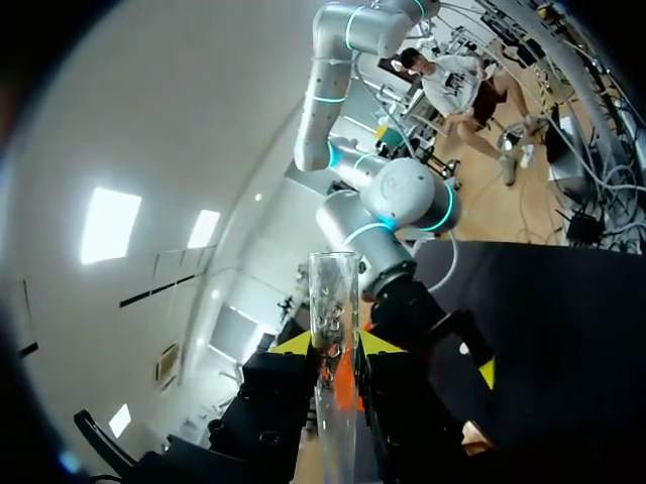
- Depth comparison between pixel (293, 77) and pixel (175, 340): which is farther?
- Measured from the camera, the farther of pixel (293, 77) and pixel (175, 340) is pixel (175, 340).
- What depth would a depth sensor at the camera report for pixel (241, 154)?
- The estimated depth of pixel (241, 154) from the camera is 276 cm.
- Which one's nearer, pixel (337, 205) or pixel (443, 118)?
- In the comparison between pixel (337, 205) and pixel (443, 118), the closer to the camera is pixel (337, 205).
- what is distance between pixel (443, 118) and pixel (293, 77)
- As the crow flies, pixel (443, 118) to pixel (293, 77) is 297 cm.
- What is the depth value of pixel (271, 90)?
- The range from the camera to pixel (271, 90) is 230 cm.
